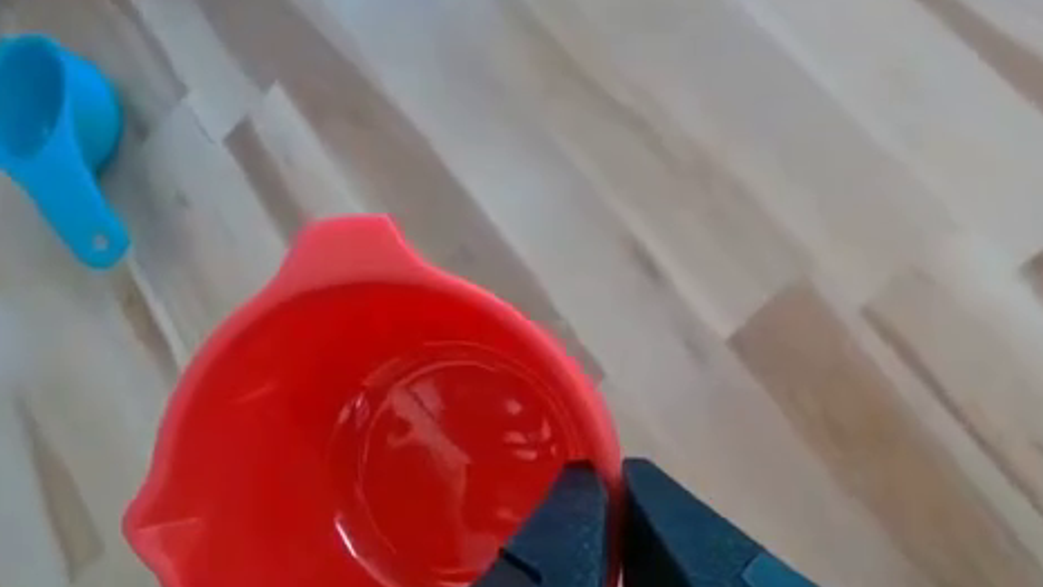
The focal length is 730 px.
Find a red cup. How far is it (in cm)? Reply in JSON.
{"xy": [383, 408], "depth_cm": 14.1}
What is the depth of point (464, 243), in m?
0.329
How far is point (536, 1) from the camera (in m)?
0.328
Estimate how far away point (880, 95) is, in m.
0.273
